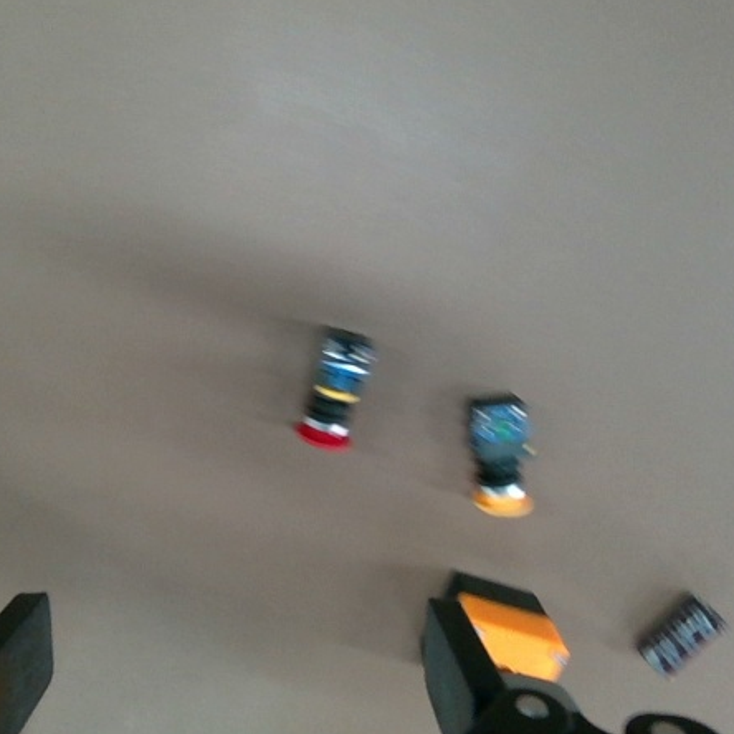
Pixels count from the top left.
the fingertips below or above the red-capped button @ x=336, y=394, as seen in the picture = below
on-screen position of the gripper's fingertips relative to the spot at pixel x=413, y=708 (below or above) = above
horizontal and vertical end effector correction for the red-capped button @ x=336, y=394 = right: 46 millimeters / up: 21 millimeters
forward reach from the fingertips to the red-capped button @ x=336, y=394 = 260 millimeters
